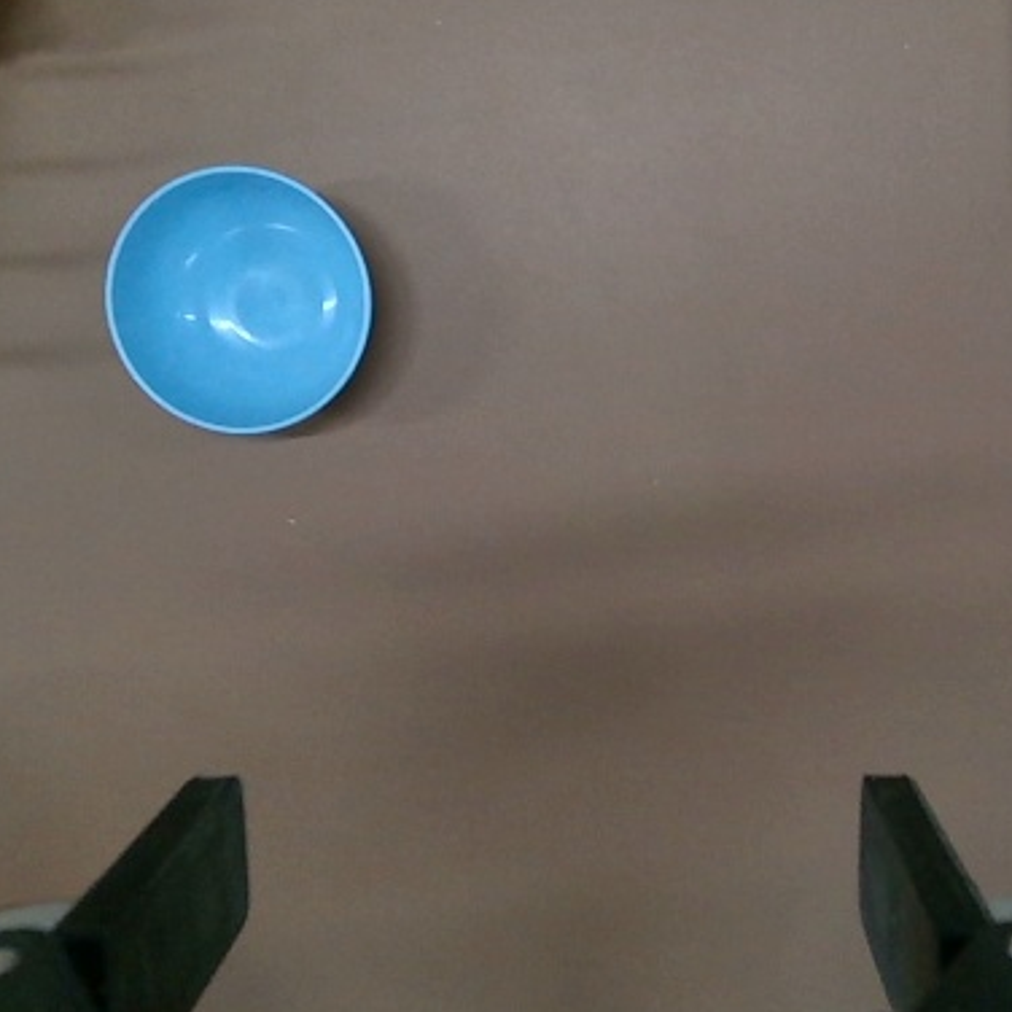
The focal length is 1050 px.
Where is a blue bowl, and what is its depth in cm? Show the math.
Pixel: (240, 300)
Endpoints: (106, 300), (370, 300)
Apparent size = 370 − 106 = 264 px
True size ≈ 13.0 cm
Distance = focal length × true size ÷ apparent size = 1050 × 13.0 ÷ 264 = 51.7 cm
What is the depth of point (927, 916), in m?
0.114
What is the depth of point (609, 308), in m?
0.573
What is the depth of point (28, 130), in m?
0.565
